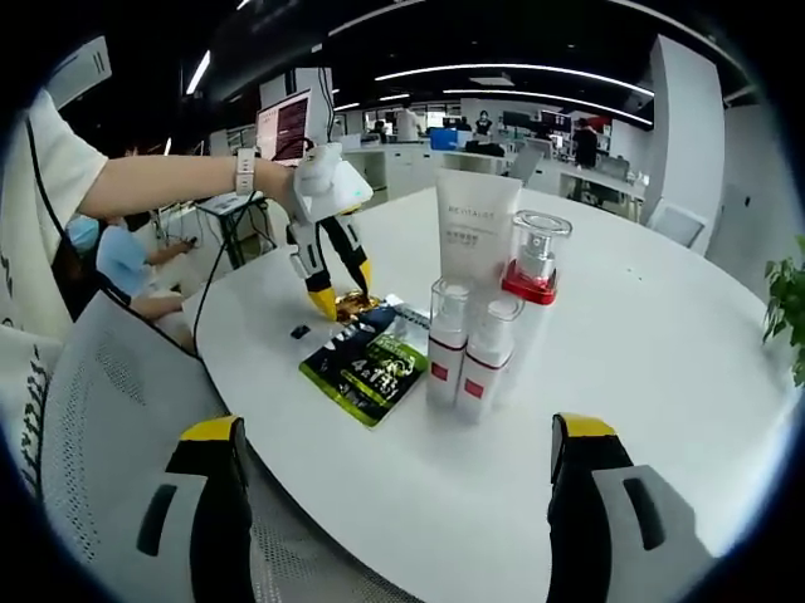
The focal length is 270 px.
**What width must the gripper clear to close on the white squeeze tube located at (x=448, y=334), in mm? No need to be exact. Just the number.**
25

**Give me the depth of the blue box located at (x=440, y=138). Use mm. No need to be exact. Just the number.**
2367

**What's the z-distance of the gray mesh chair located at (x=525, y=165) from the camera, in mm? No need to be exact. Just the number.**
1726

